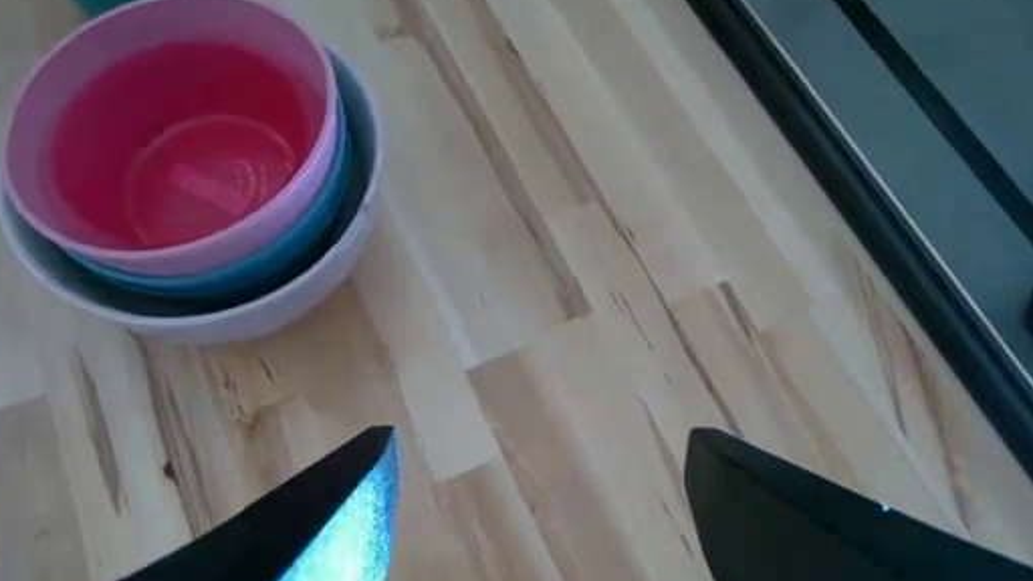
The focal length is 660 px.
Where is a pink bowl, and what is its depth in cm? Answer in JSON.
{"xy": [166, 216], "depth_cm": 34.4}
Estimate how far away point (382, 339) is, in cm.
39.1
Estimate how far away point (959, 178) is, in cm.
152.3
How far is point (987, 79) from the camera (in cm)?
163.7
